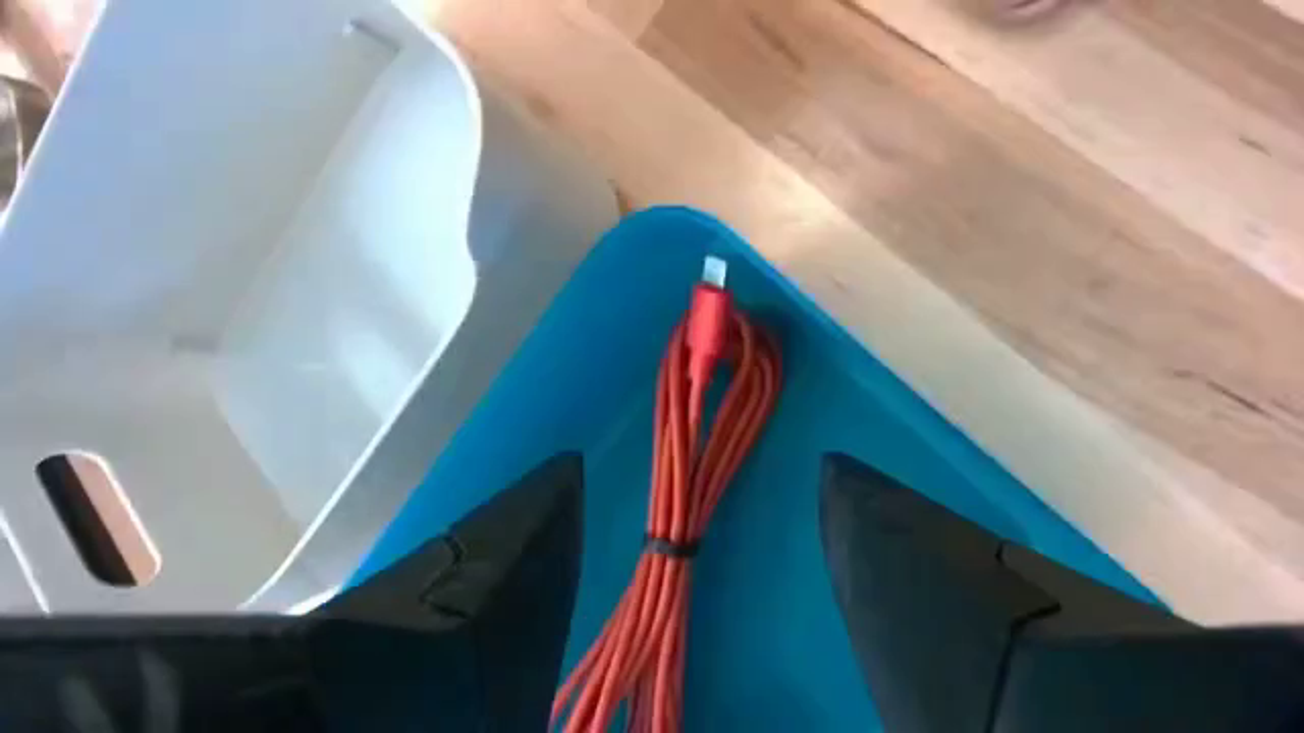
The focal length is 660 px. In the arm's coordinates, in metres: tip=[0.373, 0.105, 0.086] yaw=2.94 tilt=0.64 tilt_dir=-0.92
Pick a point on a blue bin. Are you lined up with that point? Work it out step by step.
Blue bin: at (921, 440)
Spot straight below the gripper: (846, 455)
Gap right in the picture ≈ 0.021 m
Gap up in the picture ≈ 0.004 m
Picture right, in the arm's axes = (cos(yaw), sin(yaw)) = (cos(2.94), sin(2.94)) = (-0.980, 0.200)
Picture up, in the arm's axes = (-sin(yaw), cos(yaw)) = (-0.200, -0.980)
Move = gap right · picture right + gap up · picture up = 0.021 · (-0.980, 0.200) + 0.004 · (-0.200, -0.980) = (-0.021, 0.000) m
Goal = tip + move = (0.373, 0.105) + (-0.021, 0.000) = (0.352, 0.105) m
Distance to move = √((-0.021)² + 0.000²) = 0.021 m
Lined up (within 0.02 m)? 0.021 ≥ 0.02, so no
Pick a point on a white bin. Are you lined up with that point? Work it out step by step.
White bin: at (245, 326)
Spot straight below the gripper: (846, 455)
Gap right in the picture ≈ -0.249 m
Gap up in the picture ≈ 0.048 m
Picture right, in the arm's axes = (cos(yaw), sin(yaw)) = (cos(2.94), sin(2.94)) = (-0.980, 0.200)
Picture up, in the arm's axes = (-sin(yaw), cos(yaw)) = (-0.200, -0.980)
Move = gap right · picture right + gap up · picture up = -0.249 · (-0.980, 0.200) + 0.048 · (-0.200, -0.980) = (0.234, -0.097) m
Goal = tip + move = (0.373, 0.105) + (0.234, -0.097) = (0.607, 0.008) m
Distance to move = √(0.234² + (-0.097)²) = 0.253 m
Lined up (within 0.02 m)? 0.253 ≥ 0.02, so no
